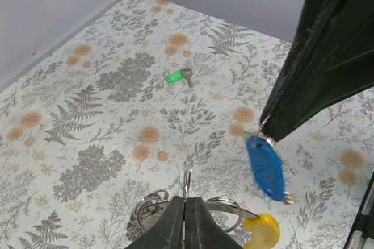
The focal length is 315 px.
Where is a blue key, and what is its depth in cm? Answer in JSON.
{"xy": [264, 168], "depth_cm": 15.1}
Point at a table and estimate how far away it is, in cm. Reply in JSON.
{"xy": [52, 144], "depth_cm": 57.3}
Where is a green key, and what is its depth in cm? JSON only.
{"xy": [175, 77], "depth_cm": 65.4}
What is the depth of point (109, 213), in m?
0.494
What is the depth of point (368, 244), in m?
0.455
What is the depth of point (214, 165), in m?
0.535
